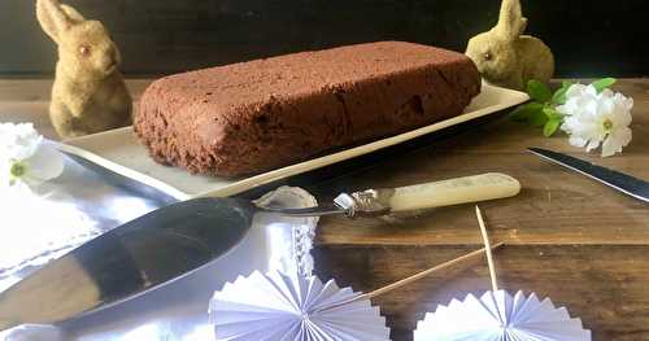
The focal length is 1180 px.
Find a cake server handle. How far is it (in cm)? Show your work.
Location: (413, 196)
Edges: (257, 206), (519, 183)
Size in pixels = √((519 - 257)² + (206 - 183)²) = 263 px
Physical size ≈ 14.8 cm
Distance = focal length × physical size / size in pixels = 1180 × 14.8 / 263 = 66.4 cm
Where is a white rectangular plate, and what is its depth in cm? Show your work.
Location: (196, 186)
Edges: (68, 151), (527, 96)
Size in pixels = √((527 - 68)² + (151 - 96)²) = 462 px
Physical size ≈ 28.4 cm
Distance = focal length × physical size / size in pixels = 1180 × 28.4 / 462 = 72.5 cm
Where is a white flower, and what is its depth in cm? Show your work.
Location: (596, 118)
Edges: (566, 99), (630, 140)
Size in pixels = √((630 - 566)² + (140 - 99)²) = 76 px
Physical size ≈ 4.9 cm
Distance = focal length × physical size / size in pixels = 1180 × 4.9 / 76 = 76.1 cm
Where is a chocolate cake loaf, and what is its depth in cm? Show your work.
Location: (300, 104)
Edges: (136, 132), (479, 75)
Size in pixels = √((479 - 136)² + (132 - 75)²) = 348 px
Physical size ≈ 21.3 cm
Distance = focal length × physical size / size in pixels = 1180 × 21.3 / 348 = 72.2 cm
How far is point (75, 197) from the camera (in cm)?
68.5
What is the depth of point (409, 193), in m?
0.659
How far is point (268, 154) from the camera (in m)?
0.690
